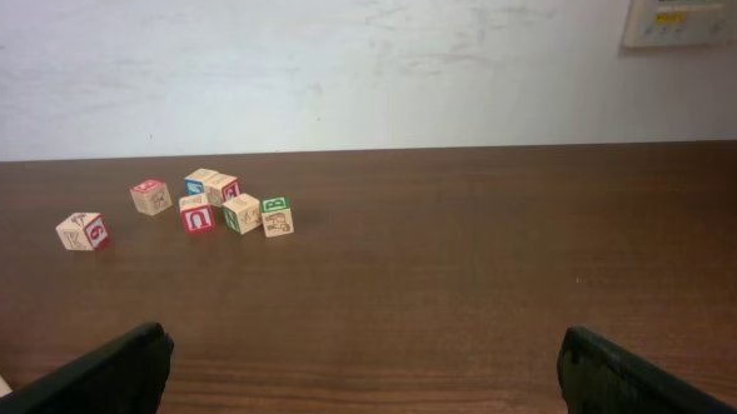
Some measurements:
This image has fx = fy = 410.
(1) Checking alignment with the pale block located at (222, 185): does the arm go left or right?
Solution: left
(2) Is the red-faced cube located at (194, 204) on the left or right of the gripper as seen in the photo?
Solution: left
(3) What is the distance between the camera and the red-faced cube located at (194, 204) in centimetres?
Solution: 44.1 cm
(4) Report the depth value at the pale block located at (222, 185). Measure in centimetres.
Solution: 47.8 cm
